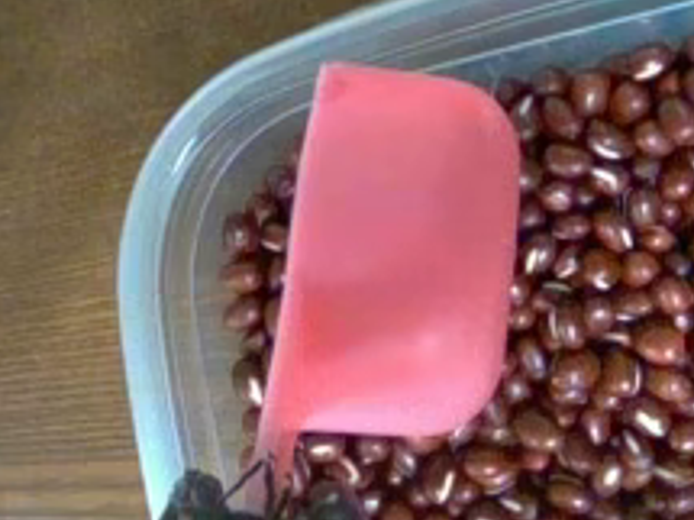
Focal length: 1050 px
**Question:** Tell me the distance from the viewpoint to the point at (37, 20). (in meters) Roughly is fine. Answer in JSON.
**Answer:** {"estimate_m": 0.27}

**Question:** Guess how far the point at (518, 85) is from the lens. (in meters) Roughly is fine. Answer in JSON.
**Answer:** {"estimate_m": 0.17}

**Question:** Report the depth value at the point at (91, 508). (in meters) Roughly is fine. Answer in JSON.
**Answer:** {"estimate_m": 0.28}

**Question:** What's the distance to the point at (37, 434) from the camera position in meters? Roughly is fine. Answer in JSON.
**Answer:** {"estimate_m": 0.28}

